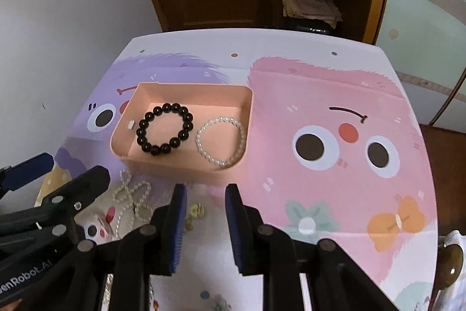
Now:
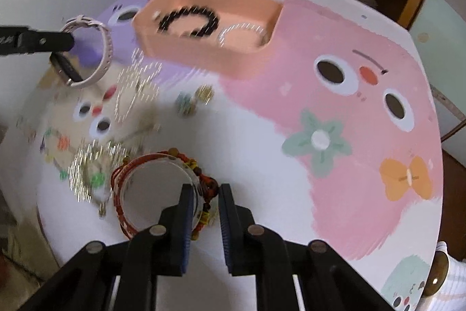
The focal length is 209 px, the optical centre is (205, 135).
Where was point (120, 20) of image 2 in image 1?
[98, 125]
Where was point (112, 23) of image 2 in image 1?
[91, 128]
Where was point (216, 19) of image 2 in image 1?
[189, 117]
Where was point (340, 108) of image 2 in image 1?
[323, 186]
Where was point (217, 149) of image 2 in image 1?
[217, 258]
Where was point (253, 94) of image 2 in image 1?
hidden
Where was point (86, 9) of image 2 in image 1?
[63, 89]
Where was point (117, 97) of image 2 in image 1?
[117, 220]
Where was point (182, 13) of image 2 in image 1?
[156, 114]
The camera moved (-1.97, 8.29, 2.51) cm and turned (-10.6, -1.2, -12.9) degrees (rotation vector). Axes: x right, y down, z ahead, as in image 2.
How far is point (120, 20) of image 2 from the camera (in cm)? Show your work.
Match in image 1: (98, 125)
Lens distortion: too large to triangulate
Estimated depth ~ 31.6 cm
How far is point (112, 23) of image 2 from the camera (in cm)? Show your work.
Match in image 1: (91, 128)
Lens distortion: too large to triangulate
Estimated depth ~ 31.6 cm
